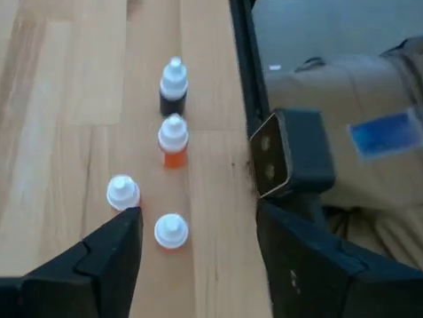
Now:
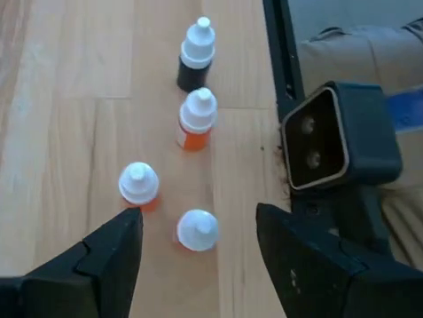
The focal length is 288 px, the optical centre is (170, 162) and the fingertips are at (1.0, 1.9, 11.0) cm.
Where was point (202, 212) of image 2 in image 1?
[174, 216]
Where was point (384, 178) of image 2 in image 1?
[322, 187]
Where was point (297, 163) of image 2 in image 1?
[260, 176]
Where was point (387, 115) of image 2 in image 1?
[326, 135]
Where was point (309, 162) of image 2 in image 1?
[268, 174]
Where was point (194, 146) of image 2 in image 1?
[173, 163]
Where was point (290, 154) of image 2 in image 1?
[256, 168]
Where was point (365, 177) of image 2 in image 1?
[305, 185]
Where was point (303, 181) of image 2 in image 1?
[265, 191]
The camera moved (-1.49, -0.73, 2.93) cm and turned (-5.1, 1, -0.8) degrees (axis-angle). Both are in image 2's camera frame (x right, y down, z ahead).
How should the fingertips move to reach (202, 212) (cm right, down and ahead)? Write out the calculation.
Same point in image 1: (174, 216)
Lens distortion: small
Without the rotation = (174, 216) rotated by (5.1, -1, 0.8) degrees = (168, 190)
Parallax in x = 168 − 202 = -34 px
Pixels from centre = 168 − 170 = -2 px
Depth = (focal length × move right − pixels from centre × move ahead) / parallax = (288 × (-1.49) − (-2) × 2.93) / (-34) = (-429.12 − (-5.86)) / (-34) = -423.26 / (-34) = 12.4 cm
Right of the camera = (x − centre x) × depth / focal length = (202 − 170) × 12.4 / 288 = 1.4 cm
Down from the camera = (y − centre y) × depth / focal length = (212 − 162) × 12.4 / 288 = 2.2 cm
Offset = (right, down, depth) − fingertips = (1.4, 2.2, 12.4) − (1.0, 1.9, 11.0) = (0.4, 0.3, 1.4) cm
Between the fingers? maybe
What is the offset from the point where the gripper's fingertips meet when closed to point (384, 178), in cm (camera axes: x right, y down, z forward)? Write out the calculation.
Same point in image 1: (322, 187)
Lens distortion: small
Without the rotation = (322, 187) rotated by (5.1, -1, 0.8) degrees = (315, 163)
Parallax in x = 315 − 384 = -69 px
Pixels from centre = 315 − 170 = 145 px
Depth = (focal length × move right − pixels from centre × move ahead) / parallax = (288 × (-1.49) − 145 × 2.93) / (-69) = (-429.12 − 424.85) / (-69) = -853.97 / (-69) = 12.4 cm
Right of the camera = (x − centre x) × depth / focal length = (384 − 170) × 12.4 / 288 = 9.2 cm
Down from the camera = (y − centre y) × depth / focal length = (178 − 162) × 12.4 / 288 = 0.7 cm
Offset = (right, down, depth) − fingertips = (9.2, 0.7, 12.4) − (1.0, 1.9, 11.0) = (8.2, -1.2, 1.4) cm
Between the fingers? no
